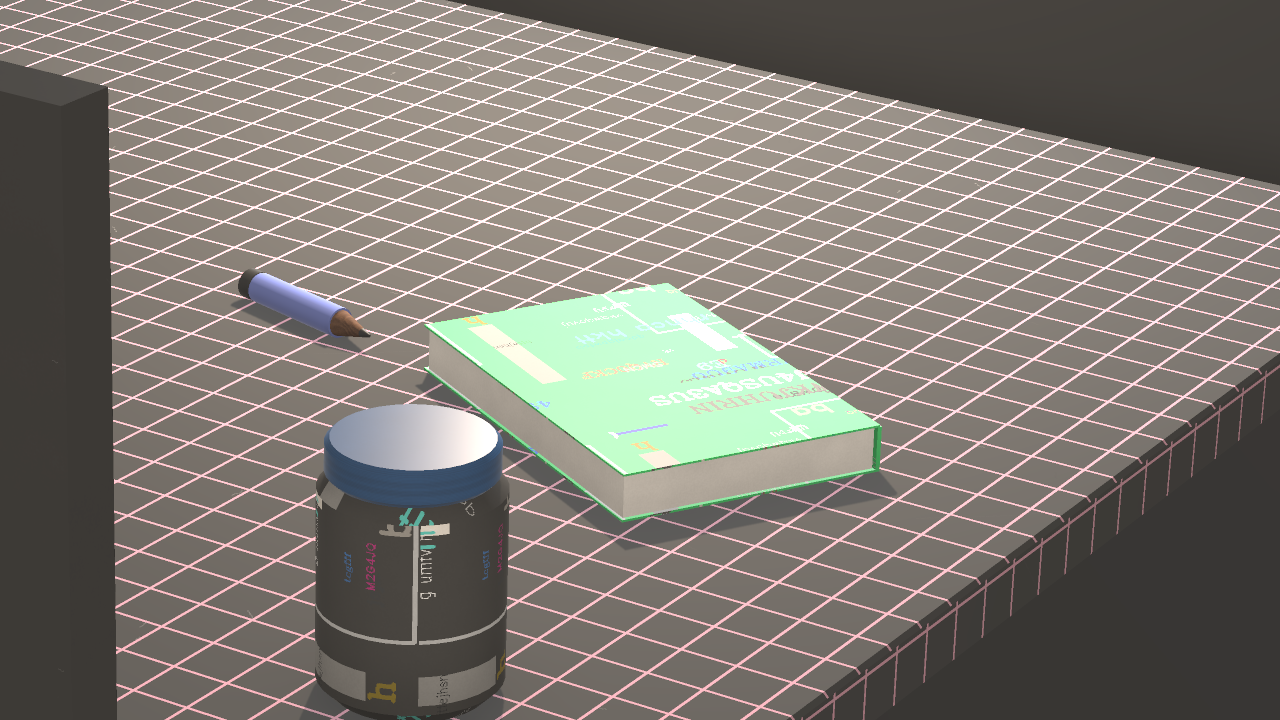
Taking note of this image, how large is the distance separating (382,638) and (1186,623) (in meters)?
0.81

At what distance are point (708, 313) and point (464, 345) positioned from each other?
118 mm

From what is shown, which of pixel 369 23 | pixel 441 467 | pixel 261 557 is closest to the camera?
pixel 441 467

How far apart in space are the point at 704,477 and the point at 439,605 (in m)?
0.24

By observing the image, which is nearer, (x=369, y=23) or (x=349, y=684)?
(x=349, y=684)

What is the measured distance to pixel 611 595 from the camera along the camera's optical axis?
1739 millimetres

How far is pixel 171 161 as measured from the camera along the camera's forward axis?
86.46 inches

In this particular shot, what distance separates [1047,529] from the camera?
71.44 inches

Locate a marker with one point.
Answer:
(299, 304)

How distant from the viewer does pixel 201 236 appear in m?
2.10

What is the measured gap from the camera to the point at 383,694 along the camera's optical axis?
5.314 ft

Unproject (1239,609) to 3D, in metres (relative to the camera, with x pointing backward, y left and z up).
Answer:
(-2.306, -0.317, -0.132)

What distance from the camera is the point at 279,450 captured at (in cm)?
186.3

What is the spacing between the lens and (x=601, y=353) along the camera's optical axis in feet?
6.29

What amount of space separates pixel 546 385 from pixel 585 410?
3.2cm

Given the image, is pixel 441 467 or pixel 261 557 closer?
pixel 441 467

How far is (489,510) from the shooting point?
1.61 metres

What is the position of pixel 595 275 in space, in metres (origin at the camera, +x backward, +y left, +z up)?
(-2.067, 0.021, 0.040)
